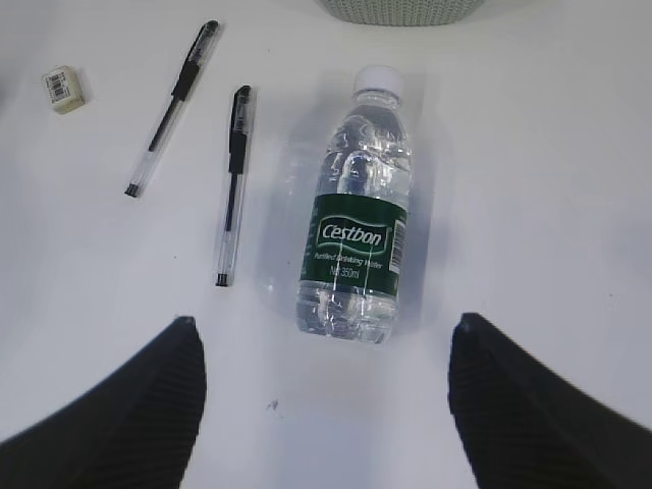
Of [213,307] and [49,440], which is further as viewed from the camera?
[213,307]

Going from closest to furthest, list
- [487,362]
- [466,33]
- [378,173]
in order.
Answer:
[487,362] < [378,173] < [466,33]

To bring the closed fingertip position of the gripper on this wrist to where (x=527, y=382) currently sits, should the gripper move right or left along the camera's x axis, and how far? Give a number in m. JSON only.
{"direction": "right", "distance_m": 0.035}

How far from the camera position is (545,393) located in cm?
8.2

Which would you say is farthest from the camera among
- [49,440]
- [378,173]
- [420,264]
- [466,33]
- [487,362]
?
[466,33]

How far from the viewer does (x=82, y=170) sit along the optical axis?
1.260 ft

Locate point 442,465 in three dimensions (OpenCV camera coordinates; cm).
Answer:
(7.0, 14.5, 30.6)

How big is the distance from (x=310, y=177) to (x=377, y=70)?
8.7cm

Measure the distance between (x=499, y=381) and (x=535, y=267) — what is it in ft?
0.841

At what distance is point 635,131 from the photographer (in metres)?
0.336

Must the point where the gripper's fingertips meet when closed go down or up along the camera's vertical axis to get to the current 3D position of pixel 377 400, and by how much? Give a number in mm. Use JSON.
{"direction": "down", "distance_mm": 86}

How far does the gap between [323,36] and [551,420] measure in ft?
1.168

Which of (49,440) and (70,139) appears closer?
(49,440)

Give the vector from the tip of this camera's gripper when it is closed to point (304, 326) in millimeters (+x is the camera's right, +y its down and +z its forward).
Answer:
(-13, 34, 173)

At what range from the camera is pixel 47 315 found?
0.362 meters

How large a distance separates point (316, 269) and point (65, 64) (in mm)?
283

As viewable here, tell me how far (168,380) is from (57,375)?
0.309 m

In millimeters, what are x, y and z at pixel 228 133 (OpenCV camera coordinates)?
(-74, -69, 376)

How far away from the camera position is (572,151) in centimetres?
33.9

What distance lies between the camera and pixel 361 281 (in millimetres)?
281

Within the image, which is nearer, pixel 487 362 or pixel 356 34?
pixel 487 362

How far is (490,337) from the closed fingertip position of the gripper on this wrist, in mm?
39

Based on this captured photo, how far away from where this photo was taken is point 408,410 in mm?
316

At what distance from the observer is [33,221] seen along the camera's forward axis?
380 mm

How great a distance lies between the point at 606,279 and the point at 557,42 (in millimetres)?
169

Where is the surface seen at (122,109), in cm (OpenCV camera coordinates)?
(-15.9, -9.1, 39.1)

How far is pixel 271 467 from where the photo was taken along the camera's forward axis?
31.9cm
